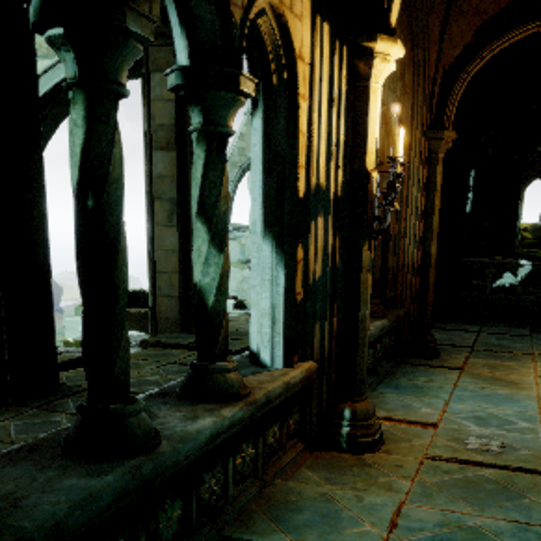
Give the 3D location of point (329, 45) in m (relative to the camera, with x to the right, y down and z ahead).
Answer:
(0.46, -1.59, 4.65)

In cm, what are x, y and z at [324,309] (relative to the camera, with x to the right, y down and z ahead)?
(44, 33, 476)

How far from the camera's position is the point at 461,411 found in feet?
19.7

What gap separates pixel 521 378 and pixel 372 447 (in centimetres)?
372

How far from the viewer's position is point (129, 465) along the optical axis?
8.40 ft

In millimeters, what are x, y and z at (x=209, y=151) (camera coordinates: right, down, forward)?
(-319, -630, 3539)

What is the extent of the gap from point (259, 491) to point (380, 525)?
895mm

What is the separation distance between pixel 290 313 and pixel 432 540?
1912 mm

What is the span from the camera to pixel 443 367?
811 cm

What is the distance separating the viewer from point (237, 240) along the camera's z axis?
111ft

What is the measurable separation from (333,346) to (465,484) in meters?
1.50

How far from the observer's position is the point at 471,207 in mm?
21934

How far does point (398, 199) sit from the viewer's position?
26.8 ft

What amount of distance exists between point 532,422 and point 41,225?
530cm

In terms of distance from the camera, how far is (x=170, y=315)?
1018 centimetres

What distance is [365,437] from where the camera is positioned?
4817 millimetres

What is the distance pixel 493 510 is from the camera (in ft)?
12.2

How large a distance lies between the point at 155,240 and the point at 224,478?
23.1ft
